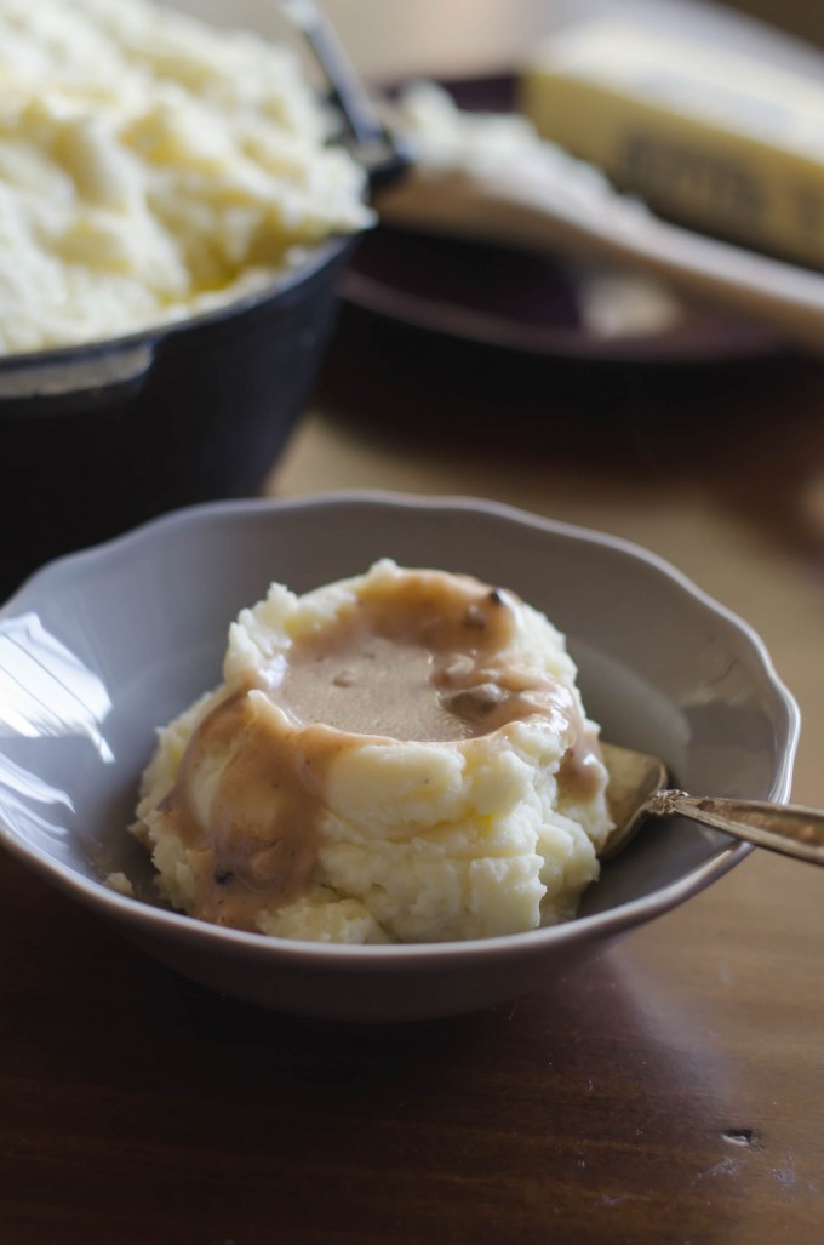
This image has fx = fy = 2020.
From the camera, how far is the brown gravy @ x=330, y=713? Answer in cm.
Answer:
I'd say 43.1 cm.
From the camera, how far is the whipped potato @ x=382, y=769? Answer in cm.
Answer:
I'd say 39.8 cm.
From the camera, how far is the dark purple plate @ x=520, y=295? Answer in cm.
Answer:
I'd say 71.6 cm.
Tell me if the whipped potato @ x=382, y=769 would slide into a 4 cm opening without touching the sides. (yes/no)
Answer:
No.
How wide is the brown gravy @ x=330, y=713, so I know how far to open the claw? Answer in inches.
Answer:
Something like 2.7 in.
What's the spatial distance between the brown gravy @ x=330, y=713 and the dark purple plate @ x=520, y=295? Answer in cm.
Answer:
My estimate is 32.1 cm.
